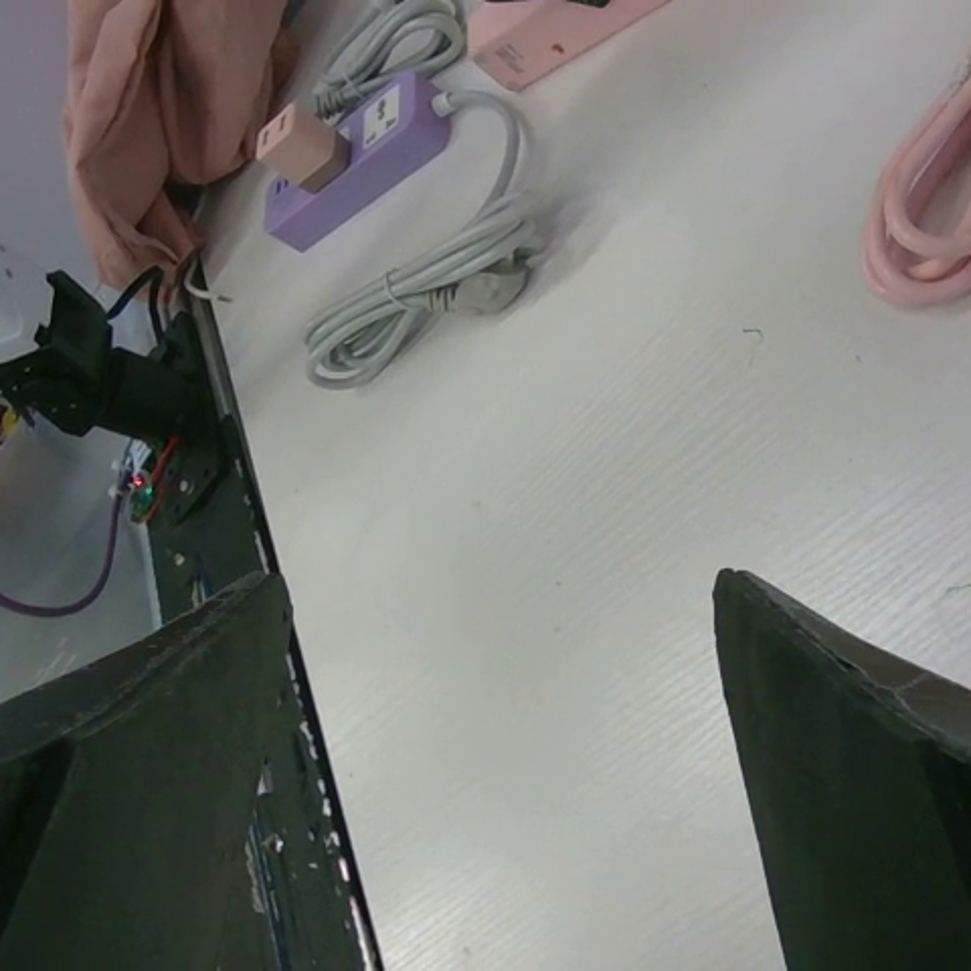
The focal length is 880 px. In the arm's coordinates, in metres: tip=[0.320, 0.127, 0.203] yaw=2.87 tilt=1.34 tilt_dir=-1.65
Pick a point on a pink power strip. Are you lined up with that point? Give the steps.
Pink power strip: at (512, 49)
Going straight down, the gripper lands at: (879, 706)
Gap right in the image ≈ -0.135 m
Gap up in the image ≈ 0.370 m
Image right, in the arm's axes = (cos(yaw), sin(yaw)) = (cos(2.87), sin(2.87)) = (-0.963, 0.268)
Image up, in the arm's axes = (-sin(yaw), cos(yaw)) = (-0.268, -0.963)
Move = gap right * image right + gap up * image up = -0.135 * (-0.963, 0.268) + 0.370 * (-0.268, -0.963) = (0.031, -0.392) m
New position = tip + move = (0.320, 0.127) + (0.031, -0.392) = (0.351, -0.265) m
Length of the move = sqrt(0.031^2 + (-0.392)^2) = 0.393 m
Lined up (within 0.02 m)? 0.393 >= 0.02, so no
